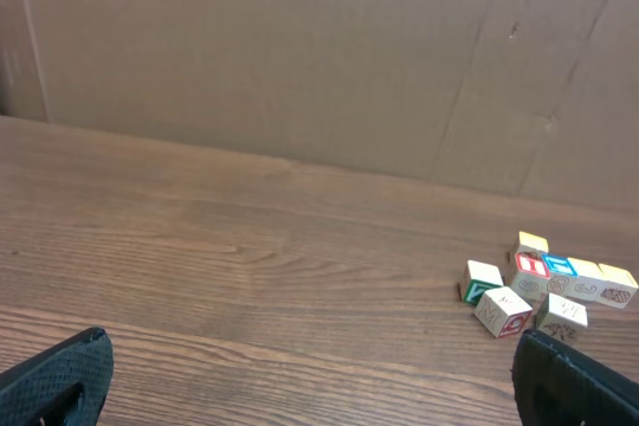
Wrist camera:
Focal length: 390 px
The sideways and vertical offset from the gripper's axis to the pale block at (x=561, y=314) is 22.3cm to the right and 15.2cm down.
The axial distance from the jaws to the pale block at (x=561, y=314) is 19.0cm.
